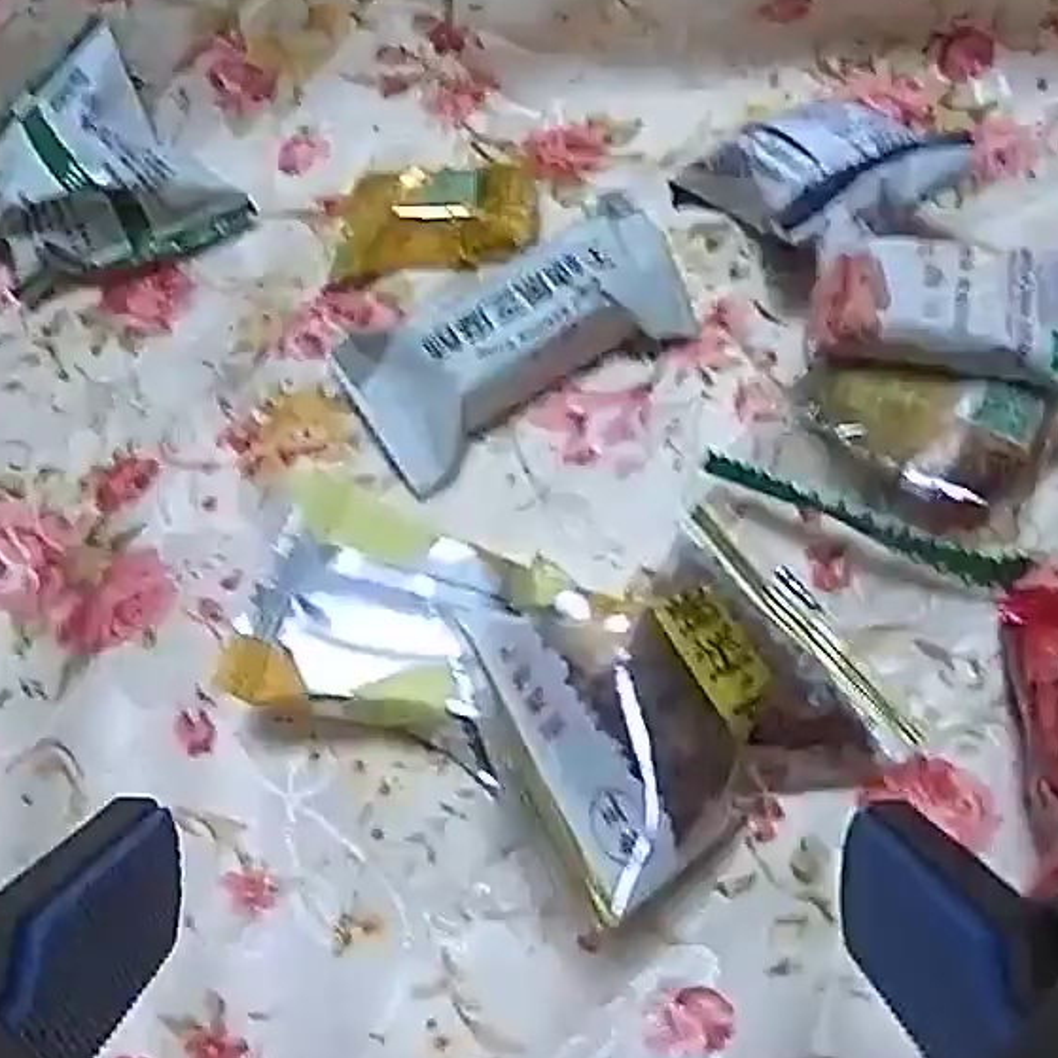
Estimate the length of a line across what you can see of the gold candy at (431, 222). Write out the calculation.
Real size ≈ 4.8 cm
Edge pixels: (339, 230), (539, 213)
Size in the image = √((539 − 339)² + (230 − 213)²) = 201 px
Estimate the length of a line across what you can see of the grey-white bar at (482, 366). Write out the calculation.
Real size ≈ 7.7 cm
Edge pixels: (368, 430), (672, 261)
Size in the image = √((672 − 368)² + (430 − 261)²) = 348 px
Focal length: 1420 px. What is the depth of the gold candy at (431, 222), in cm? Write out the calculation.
Depth = focal length × real size / size in the image = 1420 × 4.8 / 201 = 33.9 cm
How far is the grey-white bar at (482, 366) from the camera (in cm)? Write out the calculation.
Depth = focal length × real size / size in the image = 1420 × 7.7 / 348 = 31.4 cm
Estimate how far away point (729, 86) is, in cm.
35.6
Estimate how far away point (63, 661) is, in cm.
28.3
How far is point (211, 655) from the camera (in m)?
0.280
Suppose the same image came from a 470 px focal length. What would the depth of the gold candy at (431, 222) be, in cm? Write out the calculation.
Depth = focal length × real size / size in the image = 470 × 4.8 / 201 = 11.2 cm
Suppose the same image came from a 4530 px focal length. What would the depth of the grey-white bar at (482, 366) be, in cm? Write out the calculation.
Depth = focal length × real size / size in the image = 4530 × 7.7 / 348 = 100.2 cm
